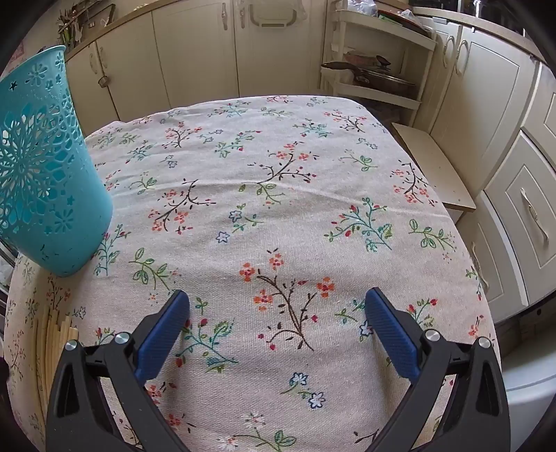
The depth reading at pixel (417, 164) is 45.8cm.
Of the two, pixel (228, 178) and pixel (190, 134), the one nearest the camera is pixel (228, 178).
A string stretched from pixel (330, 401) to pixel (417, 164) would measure 57.6cm.
